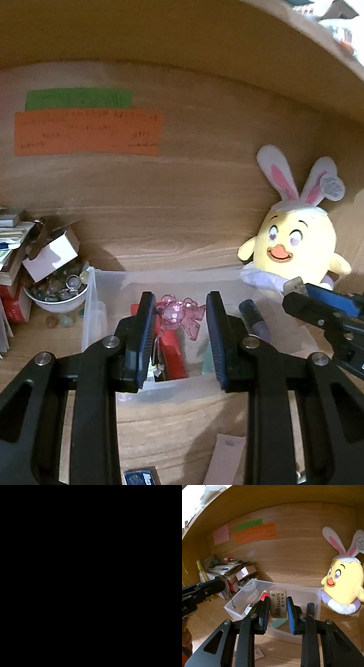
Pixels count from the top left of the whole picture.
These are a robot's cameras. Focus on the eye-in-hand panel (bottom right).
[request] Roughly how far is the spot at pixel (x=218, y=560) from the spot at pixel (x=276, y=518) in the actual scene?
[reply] 16.5 inches.
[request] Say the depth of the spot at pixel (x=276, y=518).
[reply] 10.5 inches.
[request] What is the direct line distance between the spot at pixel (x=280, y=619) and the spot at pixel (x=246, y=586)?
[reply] 6.6 inches.
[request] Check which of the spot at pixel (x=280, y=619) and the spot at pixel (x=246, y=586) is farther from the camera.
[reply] The spot at pixel (x=246, y=586).
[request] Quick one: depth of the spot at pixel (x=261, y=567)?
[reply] 15.9 inches.
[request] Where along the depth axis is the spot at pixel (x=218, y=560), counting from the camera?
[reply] 18.2 inches.
